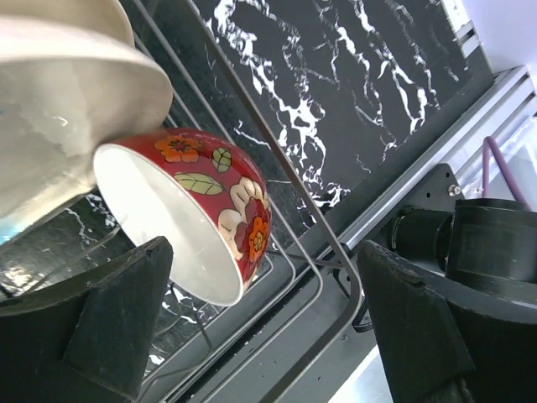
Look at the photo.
Gripper needs to go left or right to reach the bowl at 181,185? Format: JSON
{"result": "left"}

Along the gripper's forward direction, how far do the fingertips have left to the bowl at 181,185? Report lengths in mm. Format: JSON
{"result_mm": 18}

